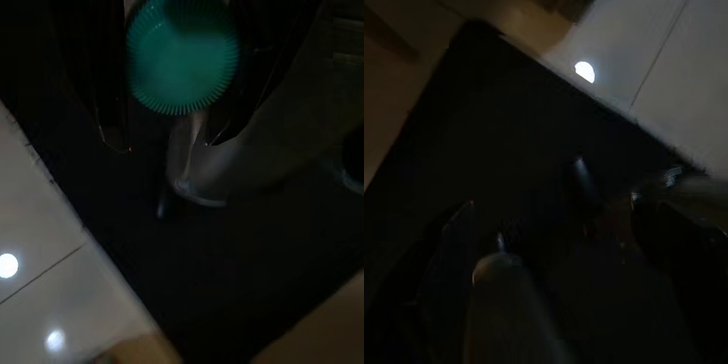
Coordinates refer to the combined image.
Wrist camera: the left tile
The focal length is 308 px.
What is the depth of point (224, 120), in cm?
8.9
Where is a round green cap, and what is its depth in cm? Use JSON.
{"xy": [183, 64], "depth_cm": 8.0}
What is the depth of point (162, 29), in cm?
7.5
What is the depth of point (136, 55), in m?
0.078
